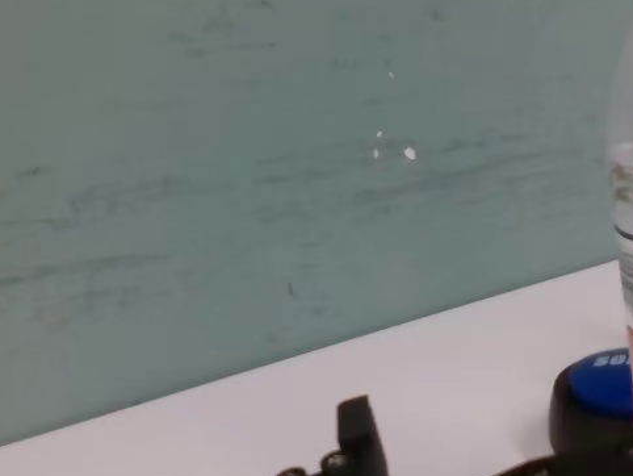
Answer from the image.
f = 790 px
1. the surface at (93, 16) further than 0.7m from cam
no
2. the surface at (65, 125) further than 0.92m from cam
no
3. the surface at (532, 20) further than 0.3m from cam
yes
